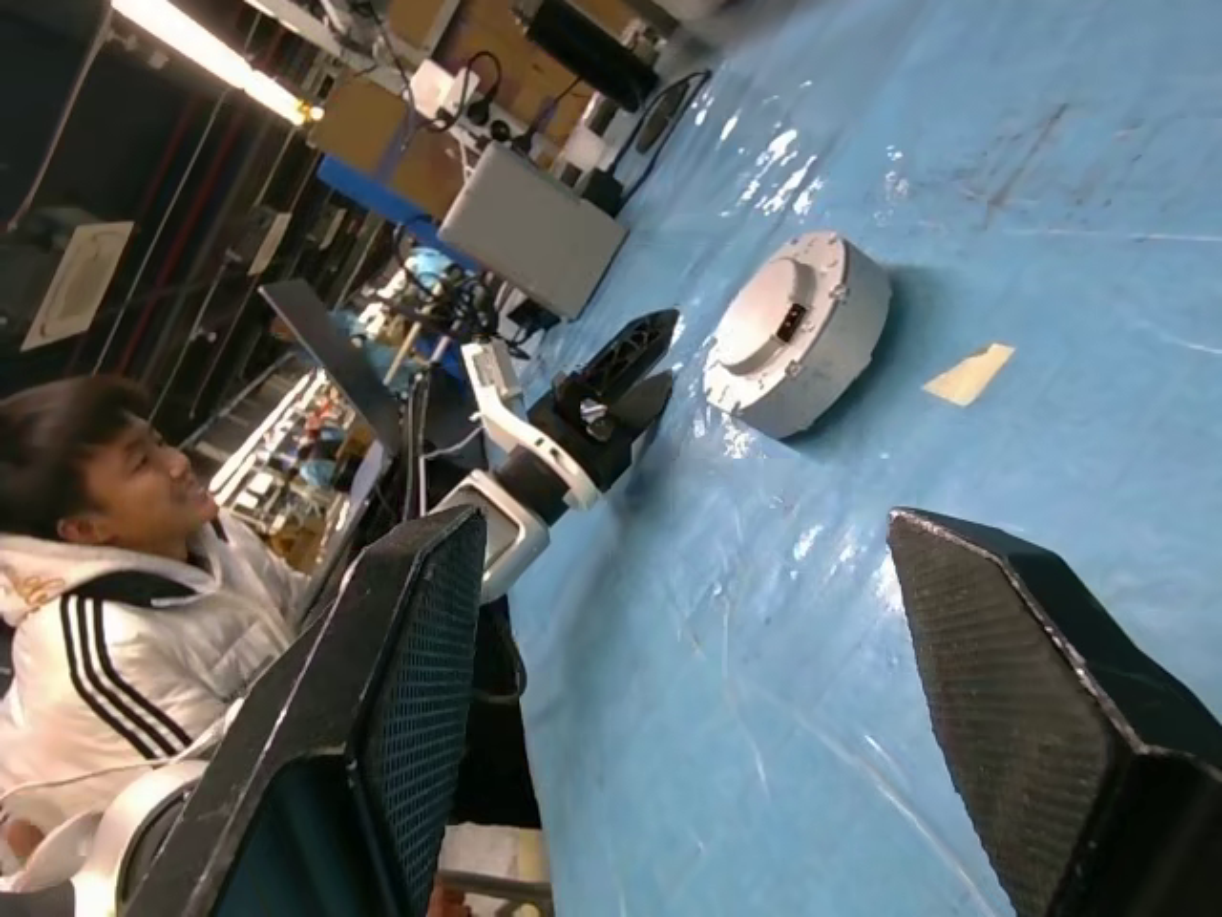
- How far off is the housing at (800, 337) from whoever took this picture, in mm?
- It's 286 millimeters away.
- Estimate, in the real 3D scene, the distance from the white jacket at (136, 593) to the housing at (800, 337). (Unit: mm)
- roughly 979 millimeters
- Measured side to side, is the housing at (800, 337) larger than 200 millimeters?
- No
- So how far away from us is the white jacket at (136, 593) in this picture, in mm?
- About 959 millimeters from the camera.
